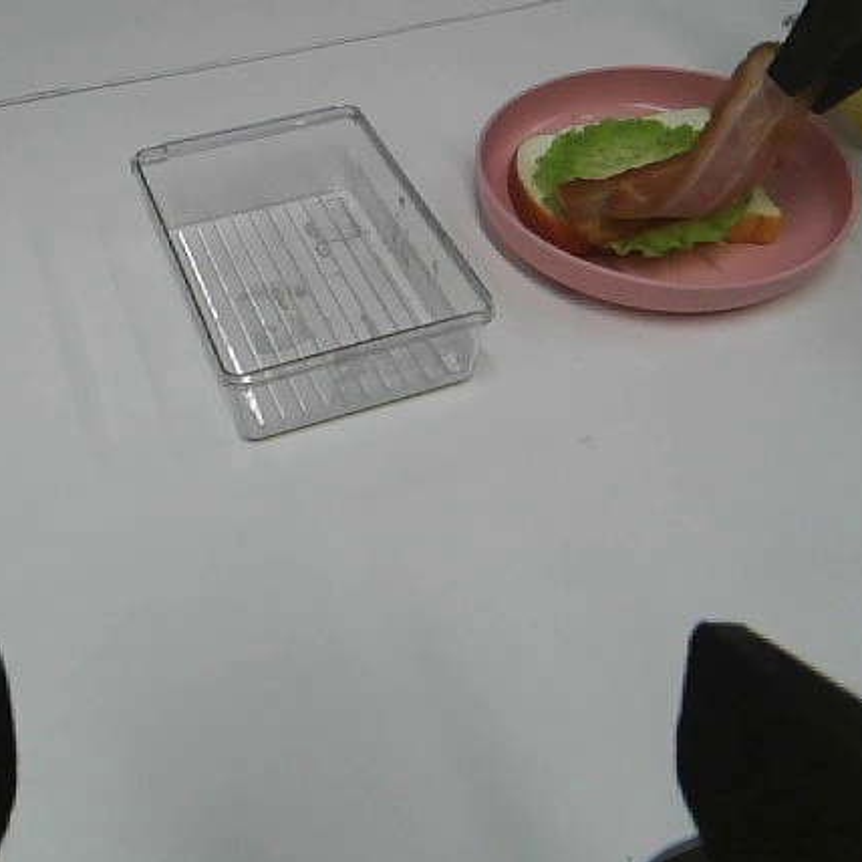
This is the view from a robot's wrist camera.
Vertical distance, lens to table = 357mm.
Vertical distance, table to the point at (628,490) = 0mm.
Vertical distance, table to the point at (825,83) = 94mm.
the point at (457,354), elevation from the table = 18mm.
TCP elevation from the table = 245mm.
